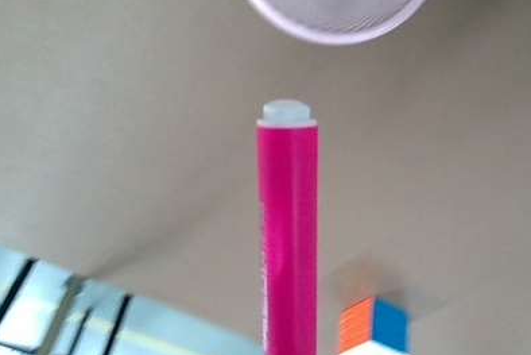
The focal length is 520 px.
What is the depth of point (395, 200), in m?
0.475
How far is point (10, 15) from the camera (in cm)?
35.8
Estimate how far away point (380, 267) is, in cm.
56.6
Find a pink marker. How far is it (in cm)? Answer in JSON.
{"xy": [286, 128], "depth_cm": 10.5}
